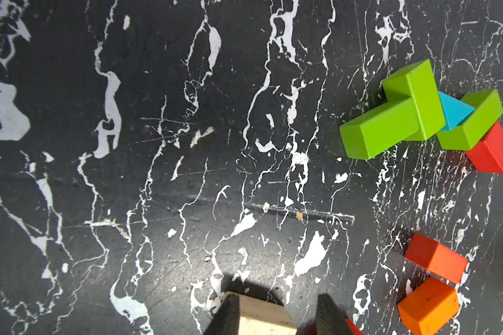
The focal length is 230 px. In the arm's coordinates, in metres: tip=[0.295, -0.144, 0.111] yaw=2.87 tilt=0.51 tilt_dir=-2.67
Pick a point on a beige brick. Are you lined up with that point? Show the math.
Beige brick: at (264, 328)
Going straight down, the gripper lands at: (234, 229)
Gap right in the image ≈ 0.015 m
Gap up in the image ≈ -0.066 m
Image right, in the arm's axes = (cos(yaw), sin(yaw)) = (cos(2.87), sin(2.87)) = (-0.963, 0.268)
Image up, in the arm's axes = (-sin(yaw), cos(yaw)) = (-0.268, -0.963)
Move = gap right × image right + gap up × image up = 0.015 × (-0.963, 0.268) + (-0.066) × (-0.268, -0.963) = (0.003, 0.068) m
New position = tip + move = (0.295, -0.144) + (0.003, 0.068) = (0.298, -0.076) m
Length of the move = √(0.003² + 0.068²) = 0.068 m
Lined up (within 0.02 m)? 0.068 ≥ 0.02, so no
